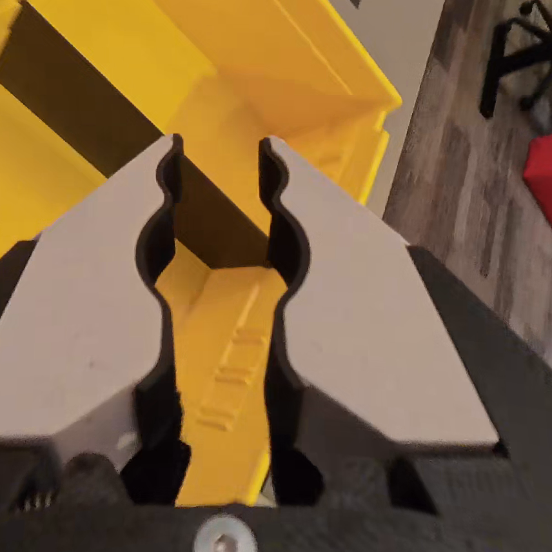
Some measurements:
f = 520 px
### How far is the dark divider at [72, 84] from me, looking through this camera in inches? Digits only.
9.4

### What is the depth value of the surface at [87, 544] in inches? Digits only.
2.1

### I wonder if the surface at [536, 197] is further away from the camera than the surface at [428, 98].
yes

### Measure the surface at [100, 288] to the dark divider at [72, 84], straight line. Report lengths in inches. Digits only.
7.8

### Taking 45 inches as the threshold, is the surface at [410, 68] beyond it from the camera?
no

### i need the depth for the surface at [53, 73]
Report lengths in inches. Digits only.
9.3

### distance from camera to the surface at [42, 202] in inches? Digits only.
10.9

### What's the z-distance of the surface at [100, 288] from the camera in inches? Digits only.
3.3

